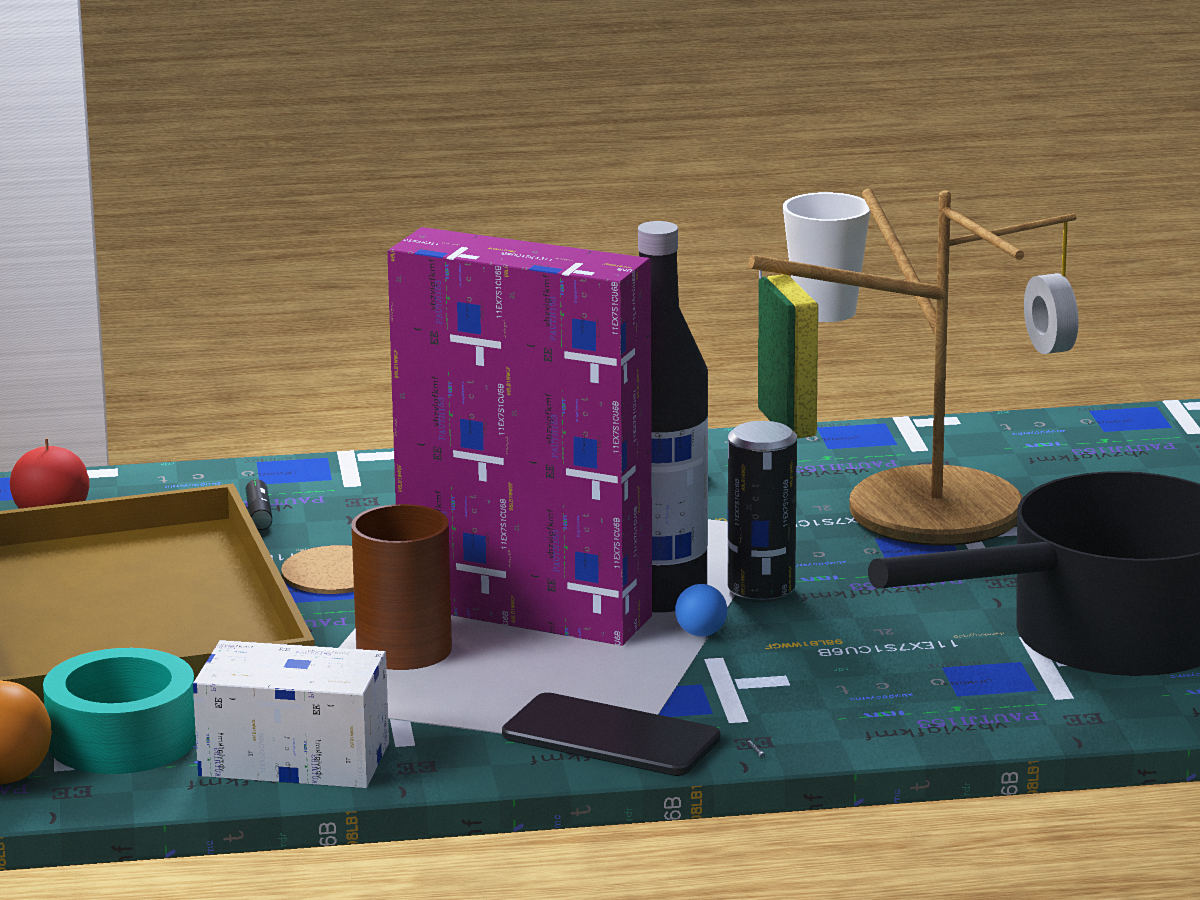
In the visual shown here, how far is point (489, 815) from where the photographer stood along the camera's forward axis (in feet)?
8.48

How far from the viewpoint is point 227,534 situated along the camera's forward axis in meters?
3.00

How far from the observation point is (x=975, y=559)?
2691 mm

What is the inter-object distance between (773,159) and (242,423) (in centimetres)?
138.0

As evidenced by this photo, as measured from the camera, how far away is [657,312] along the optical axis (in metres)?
2.79

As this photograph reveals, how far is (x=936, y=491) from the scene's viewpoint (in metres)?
3.03

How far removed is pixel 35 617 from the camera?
9.366ft

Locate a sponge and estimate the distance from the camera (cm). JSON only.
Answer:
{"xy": [787, 354], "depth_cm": 286.6}

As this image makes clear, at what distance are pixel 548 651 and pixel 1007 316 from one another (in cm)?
268.4

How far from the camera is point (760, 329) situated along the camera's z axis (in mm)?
2926

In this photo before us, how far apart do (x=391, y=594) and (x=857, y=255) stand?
0.58m

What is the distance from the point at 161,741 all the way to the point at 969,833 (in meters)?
1.49

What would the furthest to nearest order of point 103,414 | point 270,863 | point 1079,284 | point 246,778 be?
point 1079,284
point 103,414
point 270,863
point 246,778

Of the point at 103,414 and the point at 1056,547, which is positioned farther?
the point at 103,414

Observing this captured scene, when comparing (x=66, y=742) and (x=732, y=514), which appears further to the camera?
(x=732, y=514)

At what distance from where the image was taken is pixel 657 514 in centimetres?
282.8

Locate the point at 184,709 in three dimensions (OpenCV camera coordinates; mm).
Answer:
(-296, 185, 2635)

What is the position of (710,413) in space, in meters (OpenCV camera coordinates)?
(0.151, -0.050, 5.041)
